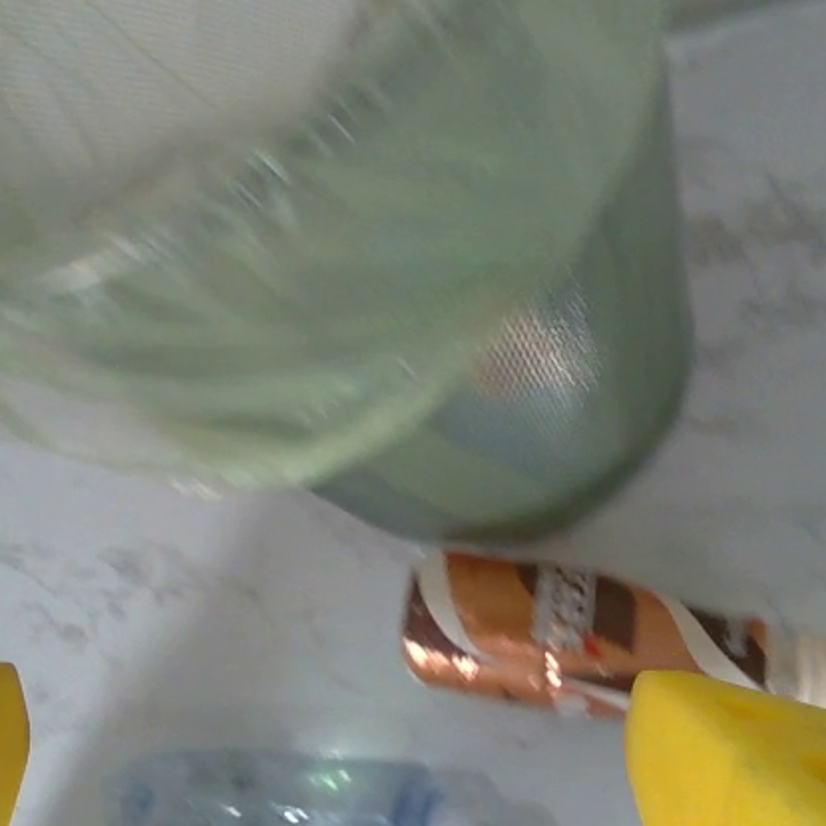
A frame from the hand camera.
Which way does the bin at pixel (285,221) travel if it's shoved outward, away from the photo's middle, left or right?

Left

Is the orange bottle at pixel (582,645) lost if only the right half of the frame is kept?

No

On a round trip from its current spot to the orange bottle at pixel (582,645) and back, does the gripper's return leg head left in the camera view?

Yes

